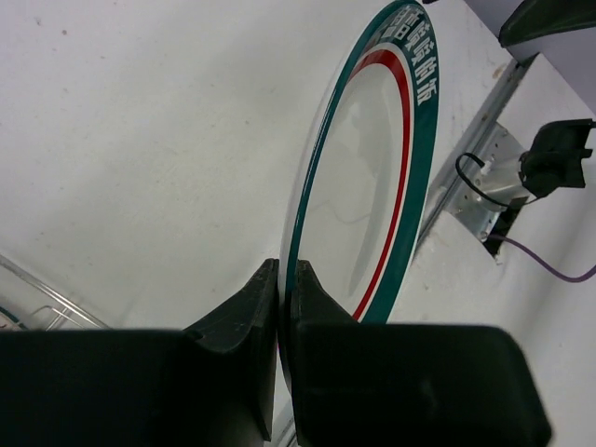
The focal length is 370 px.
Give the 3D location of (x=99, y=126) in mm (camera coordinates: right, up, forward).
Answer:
(-232, 118, 415)

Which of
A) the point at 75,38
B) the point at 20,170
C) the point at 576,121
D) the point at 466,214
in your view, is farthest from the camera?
the point at 466,214

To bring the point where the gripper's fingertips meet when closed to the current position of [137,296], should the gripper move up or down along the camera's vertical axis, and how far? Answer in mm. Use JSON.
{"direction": "down", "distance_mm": 61}

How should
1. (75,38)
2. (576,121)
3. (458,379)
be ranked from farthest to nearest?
(576,121) > (75,38) > (458,379)

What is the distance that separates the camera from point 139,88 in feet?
1.427

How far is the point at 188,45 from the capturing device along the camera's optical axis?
461mm

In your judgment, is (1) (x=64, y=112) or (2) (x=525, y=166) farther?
(2) (x=525, y=166)

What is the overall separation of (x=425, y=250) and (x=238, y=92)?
1.136 feet

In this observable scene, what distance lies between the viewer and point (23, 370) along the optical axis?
0.104 ft

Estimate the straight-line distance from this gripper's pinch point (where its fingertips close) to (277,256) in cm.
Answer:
32.2

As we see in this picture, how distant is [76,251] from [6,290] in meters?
0.072

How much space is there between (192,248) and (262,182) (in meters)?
0.121

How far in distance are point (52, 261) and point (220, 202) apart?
0.191 m

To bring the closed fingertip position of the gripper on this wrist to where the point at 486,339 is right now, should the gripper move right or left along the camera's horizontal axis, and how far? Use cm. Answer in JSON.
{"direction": "right", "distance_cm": 2.3}

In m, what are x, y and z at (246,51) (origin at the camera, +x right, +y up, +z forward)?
(-0.073, 0.238, 0.486)

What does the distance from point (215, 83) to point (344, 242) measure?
0.342 metres

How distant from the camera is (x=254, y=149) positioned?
18.69 inches

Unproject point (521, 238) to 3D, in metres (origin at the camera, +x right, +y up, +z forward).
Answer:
(0.378, -0.018, 0.616)

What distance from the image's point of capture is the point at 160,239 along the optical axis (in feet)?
1.391

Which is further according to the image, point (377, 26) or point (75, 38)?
point (75, 38)

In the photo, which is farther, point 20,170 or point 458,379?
point 20,170

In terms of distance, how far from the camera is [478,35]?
640mm

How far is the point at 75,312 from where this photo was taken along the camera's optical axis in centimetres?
38.6

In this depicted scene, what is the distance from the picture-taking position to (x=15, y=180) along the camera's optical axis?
0.382 meters

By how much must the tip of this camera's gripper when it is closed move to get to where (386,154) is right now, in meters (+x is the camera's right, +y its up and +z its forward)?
(0.060, 0.063, 0.079)

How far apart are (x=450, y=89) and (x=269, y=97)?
317 millimetres

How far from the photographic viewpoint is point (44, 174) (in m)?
0.391
